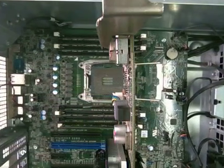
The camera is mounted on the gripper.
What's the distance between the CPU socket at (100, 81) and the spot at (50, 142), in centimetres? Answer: ~14.4 centimetres.
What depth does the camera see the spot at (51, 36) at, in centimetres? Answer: ~36.6 centimetres.
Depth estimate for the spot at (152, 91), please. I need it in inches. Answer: ~14.7 inches.
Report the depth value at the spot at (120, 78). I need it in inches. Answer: ~14.5 inches.
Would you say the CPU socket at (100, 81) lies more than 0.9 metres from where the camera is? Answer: No.
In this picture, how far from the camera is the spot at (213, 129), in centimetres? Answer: ~39.0 centimetres.
